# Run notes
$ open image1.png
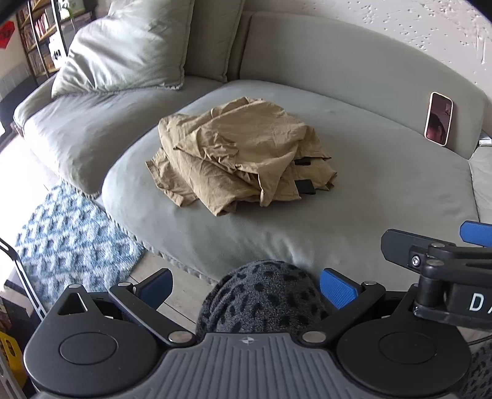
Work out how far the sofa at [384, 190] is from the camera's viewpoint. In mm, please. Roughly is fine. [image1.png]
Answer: That's 365 mm.
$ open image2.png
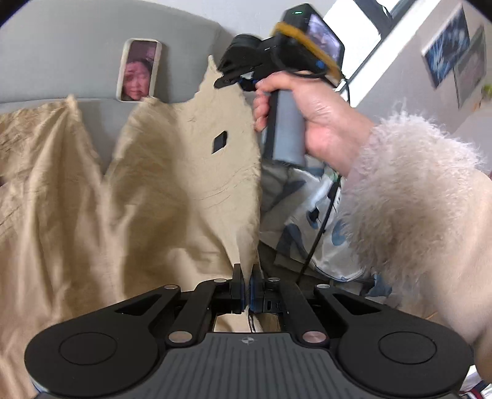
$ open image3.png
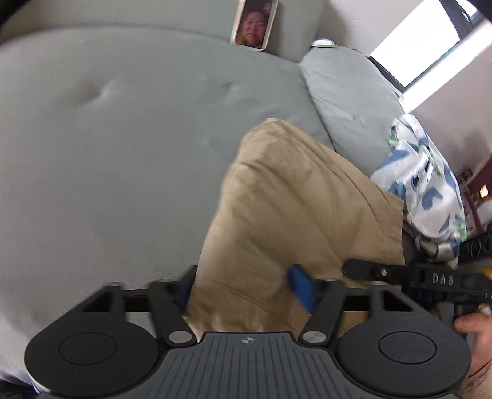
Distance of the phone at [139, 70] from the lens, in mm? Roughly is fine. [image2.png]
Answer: 406 mm.
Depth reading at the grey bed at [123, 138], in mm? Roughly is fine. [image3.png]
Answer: 196 mm from the camera.
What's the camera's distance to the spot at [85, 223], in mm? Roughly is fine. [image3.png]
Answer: I'd say 147 mm.
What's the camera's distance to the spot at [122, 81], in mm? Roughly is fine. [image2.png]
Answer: Close to 399 mm.
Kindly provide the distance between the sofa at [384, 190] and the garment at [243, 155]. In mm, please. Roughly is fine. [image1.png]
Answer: I get 265 mm.
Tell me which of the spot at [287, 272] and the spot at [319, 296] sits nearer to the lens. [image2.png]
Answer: The spot at [319, 296] is nearer.
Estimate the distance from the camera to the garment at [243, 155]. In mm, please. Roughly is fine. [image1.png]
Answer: Depth: 308 mm.
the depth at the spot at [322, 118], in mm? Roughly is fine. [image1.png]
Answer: About 512 mm.
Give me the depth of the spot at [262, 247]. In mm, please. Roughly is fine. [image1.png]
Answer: It's 308 mm away.
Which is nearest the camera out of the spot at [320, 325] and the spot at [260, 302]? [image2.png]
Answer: The spot at [320, 325], by the look of it.
